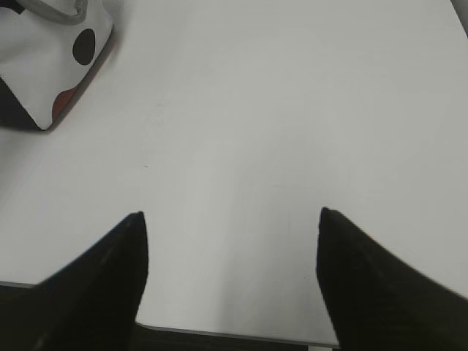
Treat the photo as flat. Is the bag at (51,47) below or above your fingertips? Above
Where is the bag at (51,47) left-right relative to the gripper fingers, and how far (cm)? 19.9 centimeters left
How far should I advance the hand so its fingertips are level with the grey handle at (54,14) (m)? 0.331 meters
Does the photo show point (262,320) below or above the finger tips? Below
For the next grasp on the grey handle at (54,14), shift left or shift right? Left
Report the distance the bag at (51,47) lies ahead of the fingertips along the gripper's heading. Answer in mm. 336 millimeters
